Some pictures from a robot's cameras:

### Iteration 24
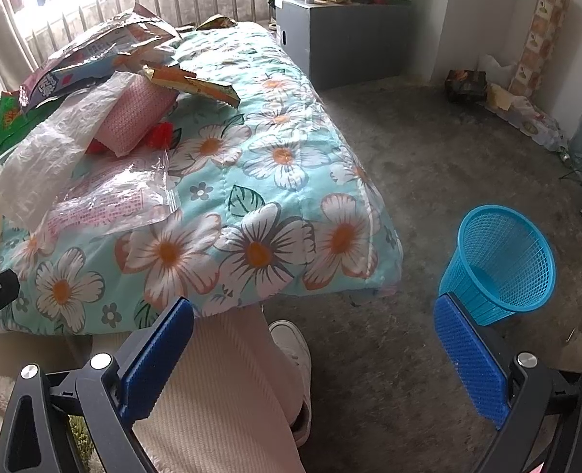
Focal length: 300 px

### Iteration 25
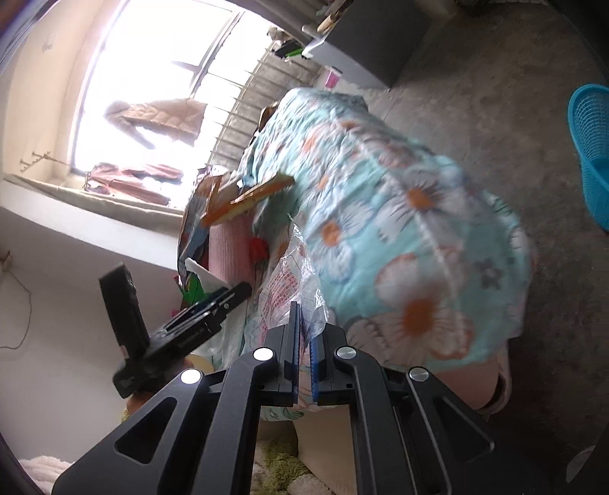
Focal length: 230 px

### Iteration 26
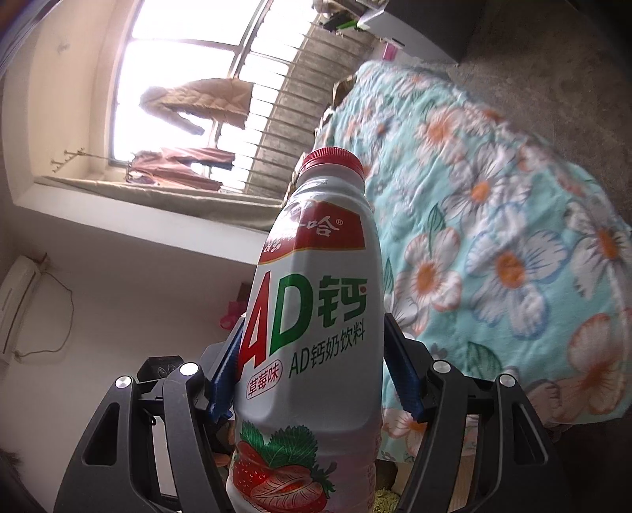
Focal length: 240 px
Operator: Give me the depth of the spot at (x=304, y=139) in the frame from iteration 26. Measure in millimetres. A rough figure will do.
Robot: About 2206 millimeters

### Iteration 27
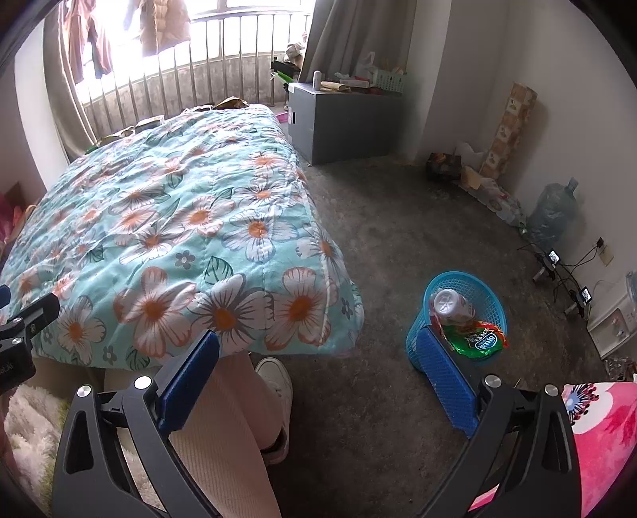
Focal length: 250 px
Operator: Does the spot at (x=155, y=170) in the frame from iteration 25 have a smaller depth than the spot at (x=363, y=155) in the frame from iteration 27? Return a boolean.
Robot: False
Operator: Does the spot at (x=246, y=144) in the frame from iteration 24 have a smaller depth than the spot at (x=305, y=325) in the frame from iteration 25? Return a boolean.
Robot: False
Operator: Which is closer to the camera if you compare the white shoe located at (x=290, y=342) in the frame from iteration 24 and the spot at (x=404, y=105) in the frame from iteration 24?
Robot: The white shoe located at (x=290, y=342) in the frame from iteration 24
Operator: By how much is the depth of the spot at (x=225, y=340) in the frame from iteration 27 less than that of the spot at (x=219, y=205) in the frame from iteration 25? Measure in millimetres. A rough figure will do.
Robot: 155 millimeters
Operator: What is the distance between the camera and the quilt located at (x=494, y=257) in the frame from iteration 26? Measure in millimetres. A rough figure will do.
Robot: About 111 millimeters
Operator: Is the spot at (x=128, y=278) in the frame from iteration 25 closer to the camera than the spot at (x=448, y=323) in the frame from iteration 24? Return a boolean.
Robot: False
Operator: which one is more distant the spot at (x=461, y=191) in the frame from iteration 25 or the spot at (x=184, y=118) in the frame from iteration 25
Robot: The spot at (x=184, y=118) in the frame from iteration 25
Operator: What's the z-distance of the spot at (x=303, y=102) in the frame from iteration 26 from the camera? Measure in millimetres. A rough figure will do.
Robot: About 1925 millimeters
